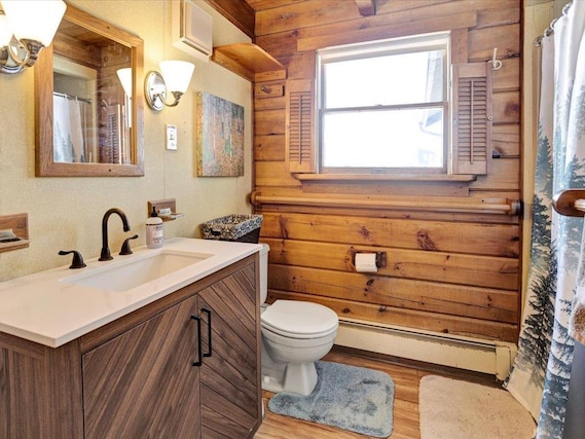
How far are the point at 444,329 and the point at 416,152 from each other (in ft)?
3.62

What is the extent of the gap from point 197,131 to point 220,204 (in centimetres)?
48

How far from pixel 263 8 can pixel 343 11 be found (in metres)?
0.58

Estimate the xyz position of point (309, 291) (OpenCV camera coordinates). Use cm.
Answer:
(12, 50, 261)

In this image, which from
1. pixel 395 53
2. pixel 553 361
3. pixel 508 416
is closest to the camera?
pixel 553 361

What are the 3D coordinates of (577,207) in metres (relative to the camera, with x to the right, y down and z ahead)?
(0.70, -0.03, 0.94)

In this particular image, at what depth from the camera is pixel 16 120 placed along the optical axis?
45.2 inches

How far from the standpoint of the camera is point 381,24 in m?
2.33

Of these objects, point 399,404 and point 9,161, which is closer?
point 9,161

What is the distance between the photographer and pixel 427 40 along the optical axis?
90.1 inches

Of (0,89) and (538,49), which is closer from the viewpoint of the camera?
(0,89)

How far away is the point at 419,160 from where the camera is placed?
234 centimetres

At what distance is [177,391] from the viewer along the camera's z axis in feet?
3.66

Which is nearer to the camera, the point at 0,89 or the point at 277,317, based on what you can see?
the point at 0,89

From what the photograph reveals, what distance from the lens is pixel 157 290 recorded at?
40.7 inches

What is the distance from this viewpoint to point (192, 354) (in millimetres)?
1181

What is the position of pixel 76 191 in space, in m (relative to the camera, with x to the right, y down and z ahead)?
(-0.80, -0.10, 1.36)

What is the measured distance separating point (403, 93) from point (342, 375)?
1.77 metres

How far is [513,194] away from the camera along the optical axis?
2.16m

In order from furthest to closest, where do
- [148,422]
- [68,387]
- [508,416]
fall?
[508,416]
[148,422]
[68,387]

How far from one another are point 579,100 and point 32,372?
1.90 meters

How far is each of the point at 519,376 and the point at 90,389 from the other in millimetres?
2112

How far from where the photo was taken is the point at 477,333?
227 centimetres
